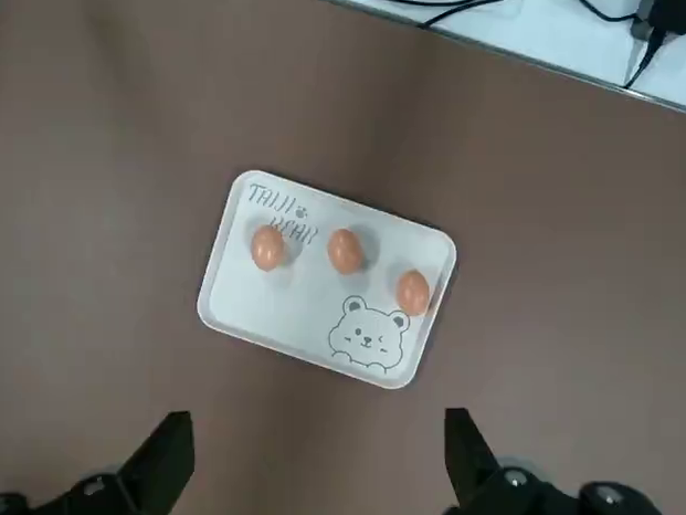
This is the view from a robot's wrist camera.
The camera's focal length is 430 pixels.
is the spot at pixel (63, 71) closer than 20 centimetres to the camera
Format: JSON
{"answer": false}

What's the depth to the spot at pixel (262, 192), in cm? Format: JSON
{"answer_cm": 57.3}

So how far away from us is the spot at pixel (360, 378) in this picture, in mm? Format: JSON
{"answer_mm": 583}

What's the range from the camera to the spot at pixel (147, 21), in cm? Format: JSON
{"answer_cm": 57.1}

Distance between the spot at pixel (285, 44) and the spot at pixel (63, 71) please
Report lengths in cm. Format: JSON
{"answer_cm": 30.6}

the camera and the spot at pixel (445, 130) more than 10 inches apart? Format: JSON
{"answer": true}

